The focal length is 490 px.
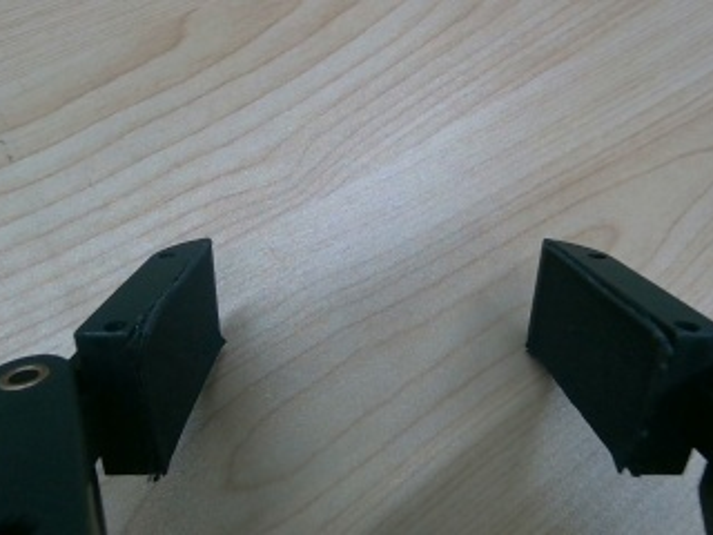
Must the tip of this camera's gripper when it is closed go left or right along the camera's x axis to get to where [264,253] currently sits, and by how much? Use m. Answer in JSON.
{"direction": "left", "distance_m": 0.027}

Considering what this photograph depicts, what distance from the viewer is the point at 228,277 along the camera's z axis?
110 millimetres

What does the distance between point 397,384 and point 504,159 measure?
6.7cm

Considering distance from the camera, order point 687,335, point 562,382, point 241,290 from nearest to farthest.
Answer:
point 687,335 < point 562,382 < point 241,290

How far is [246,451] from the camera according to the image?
9.3 cm

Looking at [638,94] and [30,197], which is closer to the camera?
[30,197]

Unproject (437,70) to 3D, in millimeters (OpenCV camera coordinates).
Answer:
(24, -58, 143)

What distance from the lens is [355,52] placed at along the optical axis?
0.145 m

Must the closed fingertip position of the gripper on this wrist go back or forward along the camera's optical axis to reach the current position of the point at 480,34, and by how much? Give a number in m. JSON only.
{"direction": "forward", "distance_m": 0.037}

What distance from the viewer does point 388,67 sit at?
0.143m

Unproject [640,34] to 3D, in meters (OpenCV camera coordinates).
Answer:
(0.088, -0.073, 0.153)

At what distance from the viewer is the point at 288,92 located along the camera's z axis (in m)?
0.137

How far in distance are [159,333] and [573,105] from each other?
0.415 feet

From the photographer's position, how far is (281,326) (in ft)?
0.346

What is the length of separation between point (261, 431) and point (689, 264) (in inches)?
4.14

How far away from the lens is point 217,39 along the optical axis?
0.480 ft

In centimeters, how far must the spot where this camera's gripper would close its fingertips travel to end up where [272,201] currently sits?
3.6

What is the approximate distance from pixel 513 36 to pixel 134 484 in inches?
6.18

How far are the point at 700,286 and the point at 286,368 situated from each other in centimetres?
9.7

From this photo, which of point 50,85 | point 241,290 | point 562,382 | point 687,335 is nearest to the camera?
point 687,335

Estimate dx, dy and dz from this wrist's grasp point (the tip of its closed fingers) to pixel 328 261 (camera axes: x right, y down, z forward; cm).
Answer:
(-1.2, -0.9, -0.1)

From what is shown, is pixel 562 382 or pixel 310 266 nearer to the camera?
pixel 562 382

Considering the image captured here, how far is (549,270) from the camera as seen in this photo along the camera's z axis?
0.087 metres

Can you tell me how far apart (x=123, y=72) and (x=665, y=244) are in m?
0.153

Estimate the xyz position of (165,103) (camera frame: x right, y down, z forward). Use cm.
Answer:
(-5.4, -4.6, 13.4)

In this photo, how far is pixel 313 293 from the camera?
10.9 cm

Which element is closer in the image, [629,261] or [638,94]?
[629,261]
